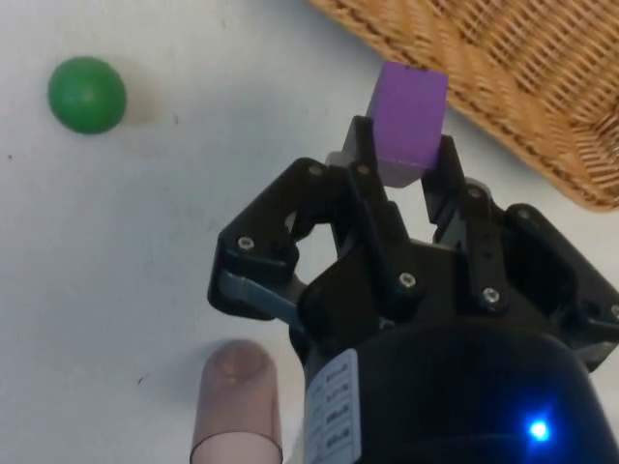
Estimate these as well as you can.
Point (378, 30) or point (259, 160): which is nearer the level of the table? point (259, 160)
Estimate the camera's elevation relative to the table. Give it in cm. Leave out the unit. 36.2
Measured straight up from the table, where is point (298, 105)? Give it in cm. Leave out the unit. 0.0
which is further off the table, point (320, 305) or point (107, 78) point (320, 305)
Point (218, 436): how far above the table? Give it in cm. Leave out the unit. 9.7
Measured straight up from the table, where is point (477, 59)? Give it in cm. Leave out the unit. 2.4
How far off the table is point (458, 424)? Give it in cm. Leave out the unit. 29.9
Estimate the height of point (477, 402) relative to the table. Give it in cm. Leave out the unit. 29.5
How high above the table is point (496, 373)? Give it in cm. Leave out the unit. 28.9
